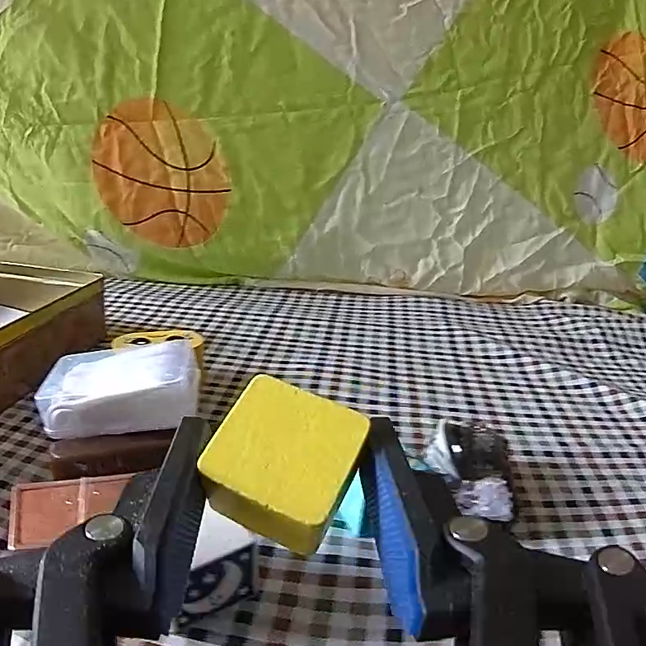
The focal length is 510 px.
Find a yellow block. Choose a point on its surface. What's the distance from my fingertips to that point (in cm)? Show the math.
Where the fingertips would meet: pixel (286, 439), depth ~ 12.9 cm
Yellow block: pixel (278, 463), depth ~ 10.0 cm
Ahead = object depth - fingertip depth = 10.0 - 12.9 = -2.9 cm
Right of the fingertips ~ -0.2 cm
Down from the fingertips ~ -0.3 cm
Total distance = sqrt(ahead**2 + right**2 + down**2) = sqrt((-2.9)**2 + (-0.2)**2 + (-0.3)**2) = 2.9 cm
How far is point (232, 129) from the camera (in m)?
0.494
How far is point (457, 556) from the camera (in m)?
0.071
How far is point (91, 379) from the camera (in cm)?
24.0
